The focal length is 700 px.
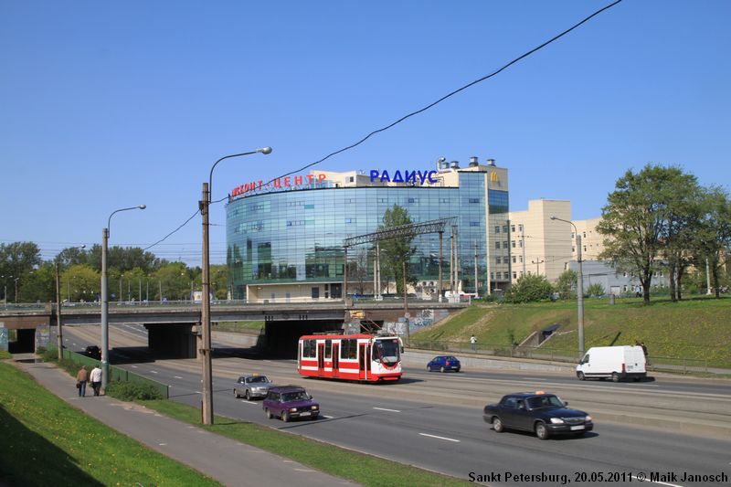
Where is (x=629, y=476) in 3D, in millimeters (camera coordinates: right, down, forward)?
(6016, 5318, 15977)

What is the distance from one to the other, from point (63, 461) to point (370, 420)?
1513 centimetres

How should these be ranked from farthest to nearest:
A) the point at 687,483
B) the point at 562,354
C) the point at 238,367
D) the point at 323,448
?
the point at 238,367 → the point at 562,354 → the point at 323,448 → the point at 687,483

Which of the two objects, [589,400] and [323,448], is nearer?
[323,448]

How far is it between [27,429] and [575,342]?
51.1 metres

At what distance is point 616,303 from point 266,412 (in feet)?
176

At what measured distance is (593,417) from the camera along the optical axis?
25.5m

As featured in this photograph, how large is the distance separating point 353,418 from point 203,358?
7.09 metres

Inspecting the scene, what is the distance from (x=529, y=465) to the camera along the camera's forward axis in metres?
17.8

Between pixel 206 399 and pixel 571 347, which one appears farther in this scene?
pixel 571 347

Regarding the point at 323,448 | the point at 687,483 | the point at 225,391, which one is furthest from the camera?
the point at 225,391

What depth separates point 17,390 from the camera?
101 ft

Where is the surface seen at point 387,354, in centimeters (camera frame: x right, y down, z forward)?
(144, 710, 4497)

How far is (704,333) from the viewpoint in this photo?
50.8 m

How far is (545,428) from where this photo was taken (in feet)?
70.7

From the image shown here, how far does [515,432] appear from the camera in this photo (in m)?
23.6

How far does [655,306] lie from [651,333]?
765 centimetres

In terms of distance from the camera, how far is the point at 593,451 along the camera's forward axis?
1925 cm

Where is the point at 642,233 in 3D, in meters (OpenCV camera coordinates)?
(25.73, -0.93, 64.94)

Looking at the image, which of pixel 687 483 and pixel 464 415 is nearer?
pixel 687 483

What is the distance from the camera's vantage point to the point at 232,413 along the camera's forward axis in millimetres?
32594

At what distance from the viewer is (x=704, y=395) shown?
32.3 meters

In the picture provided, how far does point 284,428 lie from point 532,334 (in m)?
43.8
